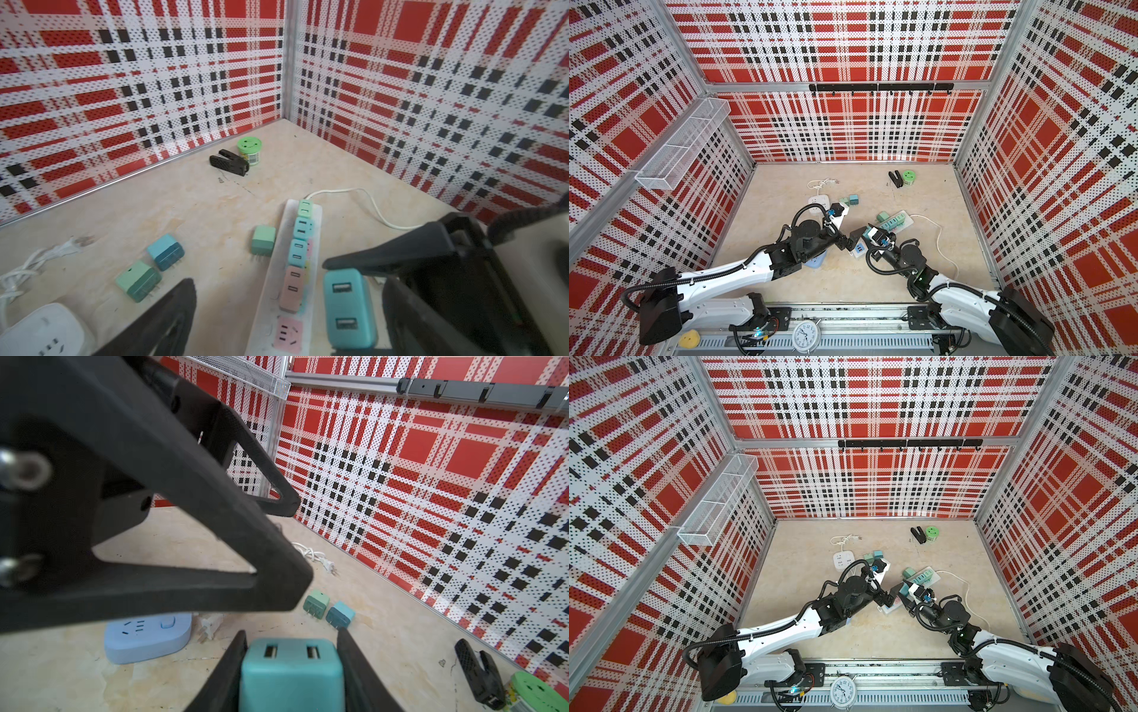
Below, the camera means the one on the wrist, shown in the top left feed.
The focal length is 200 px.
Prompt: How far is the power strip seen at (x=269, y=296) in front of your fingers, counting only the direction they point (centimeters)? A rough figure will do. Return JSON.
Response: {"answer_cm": 13}

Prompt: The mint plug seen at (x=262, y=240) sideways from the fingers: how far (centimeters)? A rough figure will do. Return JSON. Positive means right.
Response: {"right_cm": -4}

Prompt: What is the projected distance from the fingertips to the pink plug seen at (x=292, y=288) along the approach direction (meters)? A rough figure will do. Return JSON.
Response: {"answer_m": 0.11}

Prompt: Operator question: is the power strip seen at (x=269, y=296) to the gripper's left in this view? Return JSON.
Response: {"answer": true}

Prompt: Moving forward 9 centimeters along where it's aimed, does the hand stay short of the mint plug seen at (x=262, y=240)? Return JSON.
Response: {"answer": true}

